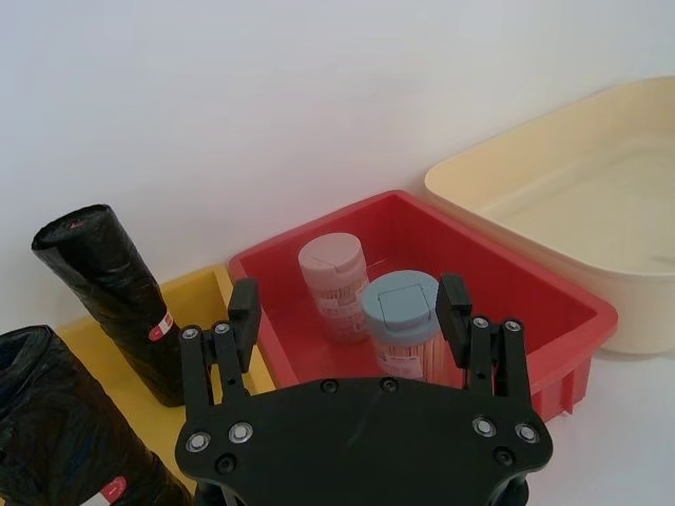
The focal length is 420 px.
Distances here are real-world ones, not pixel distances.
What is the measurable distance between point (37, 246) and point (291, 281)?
20.7cm

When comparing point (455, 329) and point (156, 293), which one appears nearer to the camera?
point (455, 329)

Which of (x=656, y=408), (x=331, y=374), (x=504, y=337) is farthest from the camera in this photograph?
(x=331, y=374)

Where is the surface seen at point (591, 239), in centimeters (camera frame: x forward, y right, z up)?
(40.8, 25.2, 1.4)

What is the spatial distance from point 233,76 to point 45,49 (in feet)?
0.41

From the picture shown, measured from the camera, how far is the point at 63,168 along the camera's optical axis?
0.29m

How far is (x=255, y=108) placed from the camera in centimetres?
34.3

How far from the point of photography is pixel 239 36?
0.32m

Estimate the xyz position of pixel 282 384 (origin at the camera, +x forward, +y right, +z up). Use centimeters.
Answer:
(24.1, -3.2, -7.6)

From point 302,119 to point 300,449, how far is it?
0.31m

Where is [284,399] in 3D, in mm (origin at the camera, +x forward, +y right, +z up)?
(111, -14, -39)

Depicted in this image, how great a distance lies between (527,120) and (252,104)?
0.33 meters

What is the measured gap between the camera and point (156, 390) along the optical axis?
12.86 inches

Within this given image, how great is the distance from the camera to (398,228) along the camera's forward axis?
0.42 m

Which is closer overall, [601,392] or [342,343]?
[601,392]

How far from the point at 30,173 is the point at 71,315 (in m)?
0.12

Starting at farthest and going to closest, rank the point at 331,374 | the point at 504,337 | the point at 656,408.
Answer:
1. the point at 331,374
2. the point at 656,408
3. the point at 504,337

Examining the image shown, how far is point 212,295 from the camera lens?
0.37 meters

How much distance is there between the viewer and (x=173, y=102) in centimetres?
31.4

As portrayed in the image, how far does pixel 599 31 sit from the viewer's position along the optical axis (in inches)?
19.07

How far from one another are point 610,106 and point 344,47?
37.1 cm

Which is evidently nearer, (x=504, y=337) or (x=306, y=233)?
(x=504, y=337)

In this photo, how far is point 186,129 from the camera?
32.4cm
